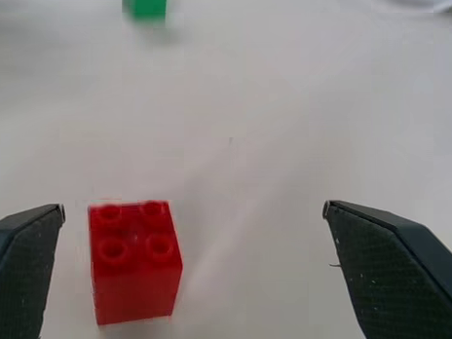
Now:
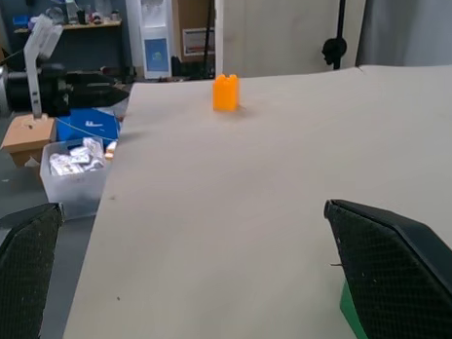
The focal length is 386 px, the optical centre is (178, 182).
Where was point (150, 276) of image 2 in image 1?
out of view
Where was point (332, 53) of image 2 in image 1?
out of view
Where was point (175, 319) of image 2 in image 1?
out of view
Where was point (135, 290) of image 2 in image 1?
out of view
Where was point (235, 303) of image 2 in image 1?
[2, 114]
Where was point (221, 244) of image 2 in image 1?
[14, 68]
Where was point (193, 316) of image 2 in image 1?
out of view
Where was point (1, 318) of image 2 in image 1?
on the gripper
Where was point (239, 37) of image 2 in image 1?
out of view
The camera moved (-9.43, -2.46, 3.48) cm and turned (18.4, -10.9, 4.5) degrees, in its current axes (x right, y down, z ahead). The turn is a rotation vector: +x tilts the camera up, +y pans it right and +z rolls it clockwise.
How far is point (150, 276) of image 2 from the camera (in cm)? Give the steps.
Same point in image 1: out of view, so can't triangulate
Depth by eye ~ 24.4 cm
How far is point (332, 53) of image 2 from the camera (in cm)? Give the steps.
Same point in image 1: out of view, so can't triangulate
Depth by eye ~ 110.5 cm
